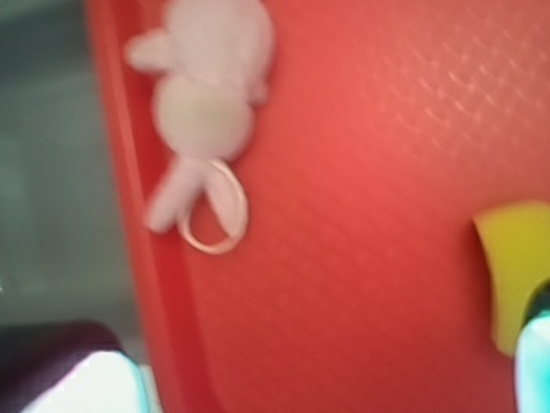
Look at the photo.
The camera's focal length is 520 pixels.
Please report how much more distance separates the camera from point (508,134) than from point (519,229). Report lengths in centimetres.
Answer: ~2.8 centimeters
